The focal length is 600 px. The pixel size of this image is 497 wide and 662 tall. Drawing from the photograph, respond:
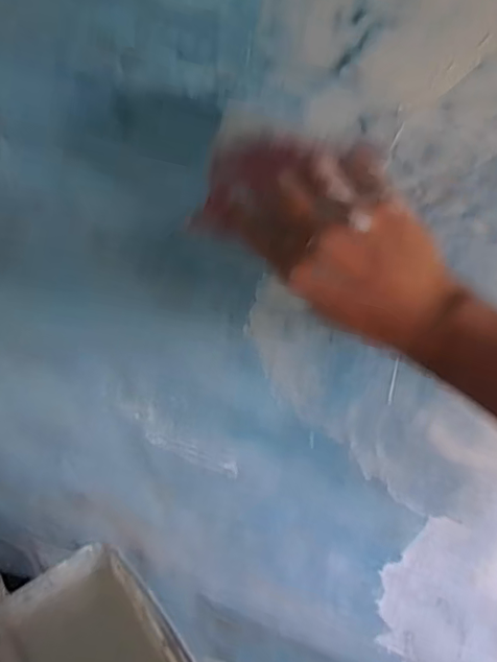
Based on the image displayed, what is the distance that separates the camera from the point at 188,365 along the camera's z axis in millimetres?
669

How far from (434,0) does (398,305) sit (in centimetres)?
18.0

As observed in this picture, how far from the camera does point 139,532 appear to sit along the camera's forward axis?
1.002 metres

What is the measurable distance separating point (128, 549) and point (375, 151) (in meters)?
0.881

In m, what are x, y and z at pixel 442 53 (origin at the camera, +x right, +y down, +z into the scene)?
(0.118, -0.170, 0.354)

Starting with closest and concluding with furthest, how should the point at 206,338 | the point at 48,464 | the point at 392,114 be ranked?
1. the point at 392,114
2. the point at 206,338
3. the point at 48,464

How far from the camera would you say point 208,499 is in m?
0.842

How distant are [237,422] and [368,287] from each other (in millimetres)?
390

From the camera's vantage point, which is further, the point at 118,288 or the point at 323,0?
the point at 118,288

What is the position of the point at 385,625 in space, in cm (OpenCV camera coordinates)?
(20.1, 42.8, 88.6)

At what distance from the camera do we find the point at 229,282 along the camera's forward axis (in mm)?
558

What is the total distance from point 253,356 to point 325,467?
175mm

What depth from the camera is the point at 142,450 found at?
2.713 ft

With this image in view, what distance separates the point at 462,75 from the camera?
35.6cm

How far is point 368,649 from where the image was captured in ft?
3.152

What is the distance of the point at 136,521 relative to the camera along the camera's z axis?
0.989 m

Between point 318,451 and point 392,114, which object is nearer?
point 392,114

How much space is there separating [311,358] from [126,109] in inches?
10.78

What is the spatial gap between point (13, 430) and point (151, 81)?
26.90 inches

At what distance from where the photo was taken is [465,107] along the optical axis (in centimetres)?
36.8

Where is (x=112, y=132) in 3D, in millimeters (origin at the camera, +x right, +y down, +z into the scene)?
(-112, -165, 502)

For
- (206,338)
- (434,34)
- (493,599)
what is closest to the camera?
(434,34)

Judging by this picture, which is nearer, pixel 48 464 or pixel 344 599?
pixel 344 599
